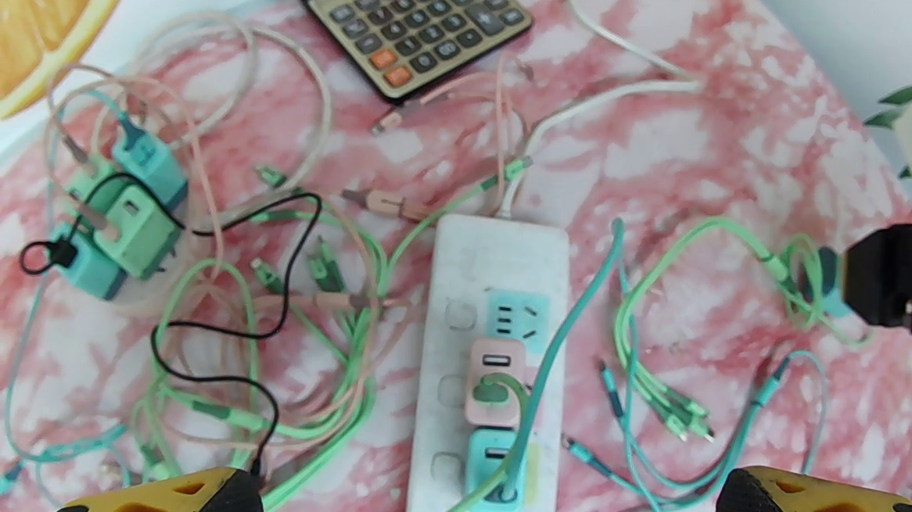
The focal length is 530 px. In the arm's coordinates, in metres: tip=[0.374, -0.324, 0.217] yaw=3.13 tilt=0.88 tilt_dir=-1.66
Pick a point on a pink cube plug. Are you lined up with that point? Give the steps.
Pink cube plug: at (493, 392)
Going straight down, the gripper lands at: (428, 470)
Error right in the image ~ 0.026 m
Error up in the image ~ 0.034 m
Image right, in the arm's axes = (cos(yaw), sin(yaw)) = (cos(3.13), sin(3.13)) = (-1.000, 0.012)
Image up, in the arm's axes = (-sin(yaw), cos(yaw)) = (-0.012, -1.000)
Move = error right * image right + error up * image up = 0.026 * (-1.000, 0.012) + 0.034 * (-0.012, -1.000) = (-0.026, -0.034) m
New position = tip + move = (0.374, -0.324) + (-0.026, -0.034) = (0.348, -0.358) m
Length of the move = sqrt((-0.026)**2 + (-0.034)**2) = 0.043 m
Lined up (within 0.02 m)? 0.043 >= 0.02, so no
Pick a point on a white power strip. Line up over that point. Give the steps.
White power strip: at (500, 251)
Going straight down, the gripper lands at: (428, 470)
Error right in the image ~ 0.041 m
Error up in the image ~ 0.121 m
Image right, in the arm's axes = (cos(yaw), sin(yaw)) = (cos(3.13), sin(3.13)) = (-1.000, 0.012)
Image up, in the arm's axes = (-sin(yaw), cos(yaw)) = (-0.012, -1.000)
Move = error right * image right + error up * image up = 0.041 * (-1.000, 0.012) + 0.121 * (-0.012, -1.000) = (-0.042, -0.121) m
New position = tip + move = (0.374, -0.324) + (-0.042, -0.121) = (0.332, -0.445) m
Length of the move = sqrt((-0.042)**2 + (-0.121)**2) = 0.128 m
Already lined up (within 0.02 m)? 0.128 >= 0.02, so no
